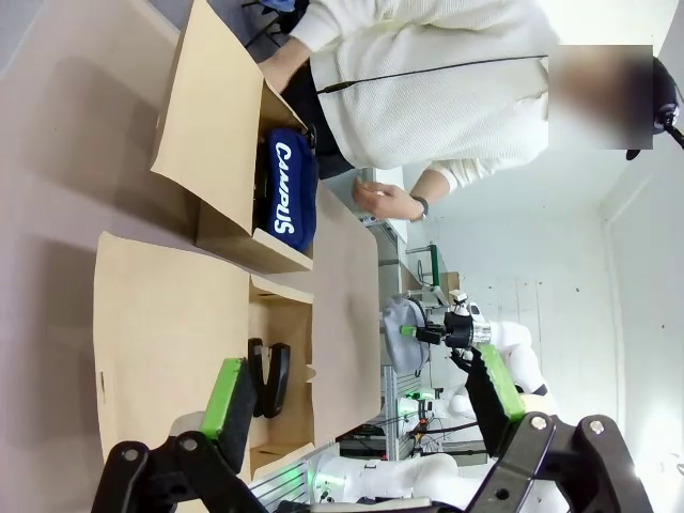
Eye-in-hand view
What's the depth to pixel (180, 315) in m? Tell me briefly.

Estimated at 0.325 meters.

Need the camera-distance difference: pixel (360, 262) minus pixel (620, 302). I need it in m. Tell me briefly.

That's about -1.848 meters.

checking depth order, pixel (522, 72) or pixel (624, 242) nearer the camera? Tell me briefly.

Pixel (522, 72) is the nearer one.

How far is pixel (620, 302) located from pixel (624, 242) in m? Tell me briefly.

I get 0.572 meters.

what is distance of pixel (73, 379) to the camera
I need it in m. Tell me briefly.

It's roughly 0.282 meters from the lens.

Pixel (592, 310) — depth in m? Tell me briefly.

I'd estimate 3.110 meters.

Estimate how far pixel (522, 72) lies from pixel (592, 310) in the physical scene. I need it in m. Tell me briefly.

~3.246 meters

